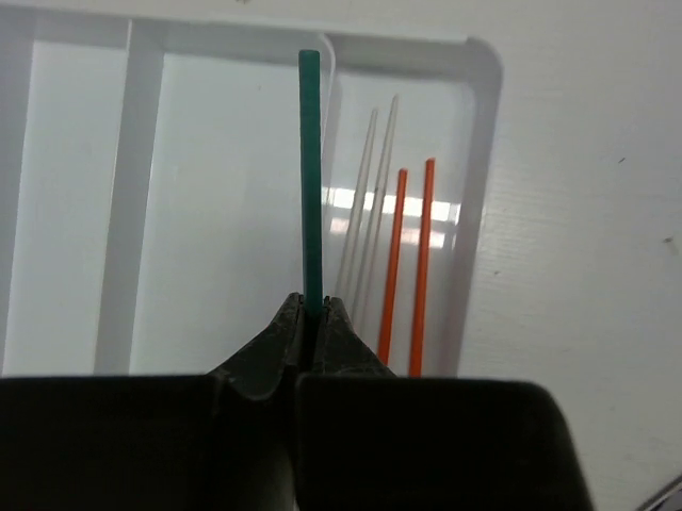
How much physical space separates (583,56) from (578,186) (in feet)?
0.22

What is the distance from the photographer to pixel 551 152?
0.22 metres

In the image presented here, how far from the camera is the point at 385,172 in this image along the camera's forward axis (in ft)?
0.73

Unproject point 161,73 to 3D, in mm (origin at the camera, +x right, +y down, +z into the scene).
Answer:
(-95, -103, 231)

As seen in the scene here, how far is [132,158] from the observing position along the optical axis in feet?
0.73

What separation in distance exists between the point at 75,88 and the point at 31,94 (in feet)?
0.09

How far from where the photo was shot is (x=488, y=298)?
22.3 cm

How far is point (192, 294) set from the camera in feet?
0.77

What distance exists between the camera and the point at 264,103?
226mm

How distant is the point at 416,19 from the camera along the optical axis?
220 mm

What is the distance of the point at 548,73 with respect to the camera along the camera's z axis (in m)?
0.21

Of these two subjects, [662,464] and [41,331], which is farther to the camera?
[41,331]

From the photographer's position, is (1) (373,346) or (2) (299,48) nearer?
(2) (299,48)

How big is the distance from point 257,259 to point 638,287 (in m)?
0.20

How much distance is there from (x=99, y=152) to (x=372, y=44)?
6.40 inches

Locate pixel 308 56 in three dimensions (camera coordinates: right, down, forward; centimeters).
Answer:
(-0.7, -5.4, 11.1)

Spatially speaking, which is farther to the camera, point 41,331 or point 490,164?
point 41,331

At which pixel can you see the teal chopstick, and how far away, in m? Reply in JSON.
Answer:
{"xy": [310, 170], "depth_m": 0.118}
